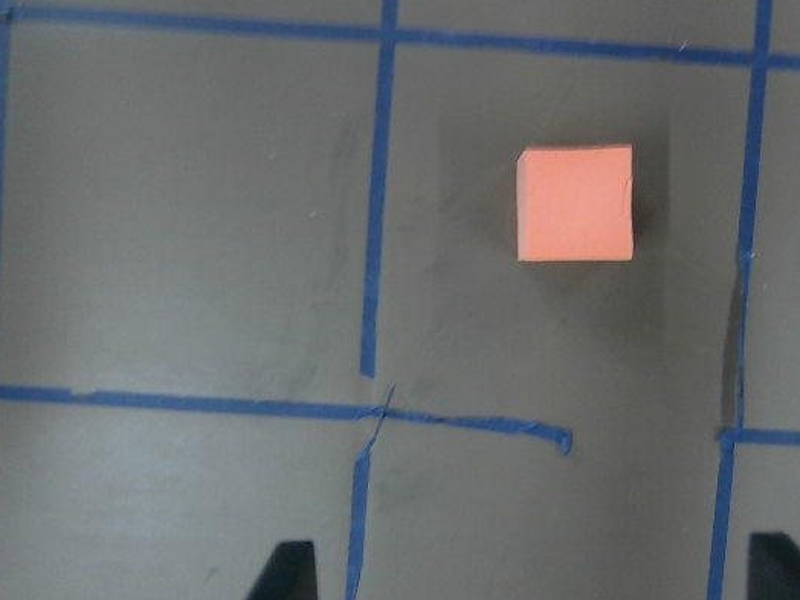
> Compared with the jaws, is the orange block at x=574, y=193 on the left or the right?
Right, no doubt.
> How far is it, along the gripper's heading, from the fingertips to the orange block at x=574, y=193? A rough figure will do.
The orange block at x=574, y=193 is 24 centimeters ahead.
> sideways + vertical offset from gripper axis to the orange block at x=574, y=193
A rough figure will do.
It's 4 centimeters to the right and 9 centimeters up.
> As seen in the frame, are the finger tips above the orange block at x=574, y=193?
No.
